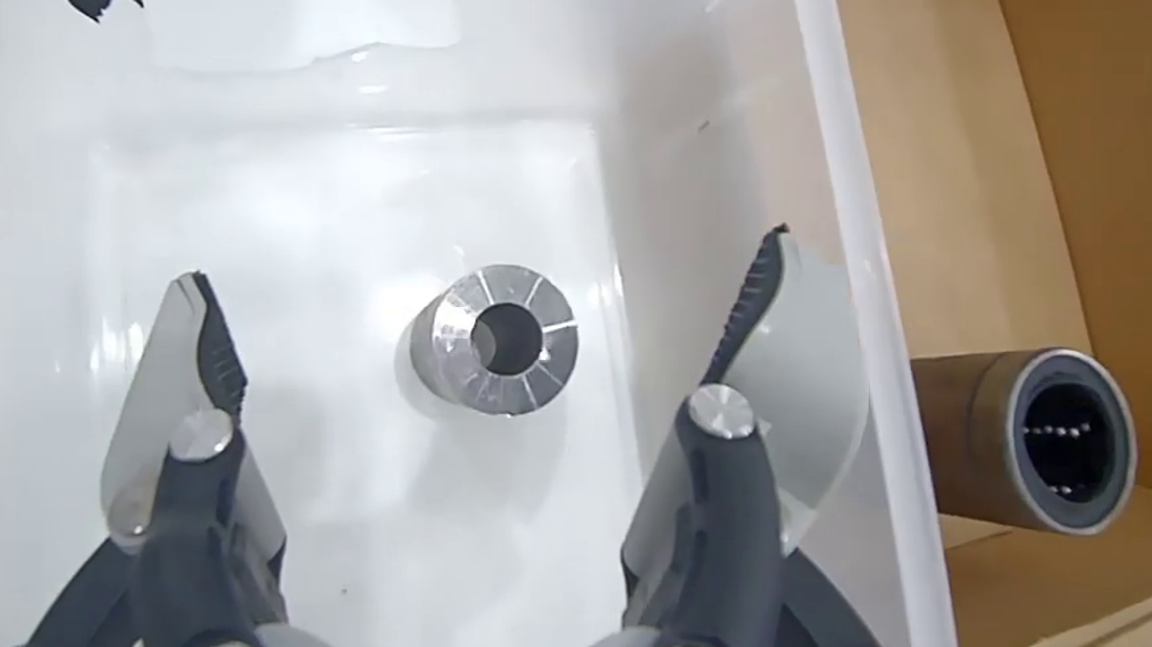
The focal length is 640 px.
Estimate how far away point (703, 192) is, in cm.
17.7
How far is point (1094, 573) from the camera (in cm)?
18.3
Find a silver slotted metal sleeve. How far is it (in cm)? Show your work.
Position in the image: (494, 342)
Edges: (450, 285), (544, 404)
Size in the image = √((544 − 450)² + (404 − 285)²) = 152 px
Physical size ≈ 3.8 cm
Distance from the camera = focal length × physical size ÷ size in the image = 640 × 3.8 ÷ 152 = 16.0 cm
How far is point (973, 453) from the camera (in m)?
0.168
